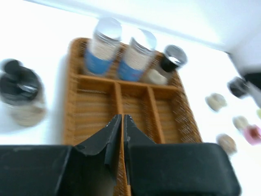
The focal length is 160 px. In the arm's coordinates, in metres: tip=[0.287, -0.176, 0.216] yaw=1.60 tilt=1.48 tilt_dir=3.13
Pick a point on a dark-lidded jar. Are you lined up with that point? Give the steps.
Dark-lidded jar: at (20, 96)
Where the gripper would land if it went straight down: (86, 163)
Error right in the picture ≈ -0.118 m
Error up in the picture ≈ 0.059 m
Picture right, in the arm's axes = (cos(yaw), sin(yaw)) = (cos(1.60), sin(1.60)) = (-0.029, 1.000)
Picture up, in the arm's axes = (-sin(yaw), cos(yaw)) = (-1.000, -0.029)
Move = error right × picture right + error up × picture up = -0.118 × (-0.029, 1.000) + 0.059 × (-1.000, -0.029) = (-0.056, -0.120) m
New position = tip + move = (0.287, -0.176) + (-0.056, -0.120) = (0.231, -0.296) m
Distance to move = √((-0.056)² + (-0.120)²) = 0.132 m
Lined up (within 0.02 m)? 0.132 ≥ 0.02, so no
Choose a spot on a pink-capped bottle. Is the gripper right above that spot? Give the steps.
Pink-capped bottle: at (252, 133)
Where the gripper would land if it went straight down: (86, 163)
Error right in the picture ≈ 0.374 m
Error up in the picture ≈ 0.075 m
Picture right, in the arm's axes = (cos(yaw), sin(yaw)) = (cos(1.60), sin(1.60)) = (-0.029, 1.000)
Picture up, in the arm's axes = (-sin(yaw), cos(yaw)) = (-1.000, -0.029)
Move = error right × picture right + error up × picture up = 0.374 × (-0.029, 1.000) + 0.075 × (-1.000, -0.029) = (-0.086, 0.372) m
New position = tip + move = (0.287, -0.176) + (-0.086, 0.372) = (0.201, 0.196) m
Distance to move = √((-0.086)² + 0.372²) = 0.382 m
Lined up (within 0.02 m)? 0.382 ≥ 0.02, so no
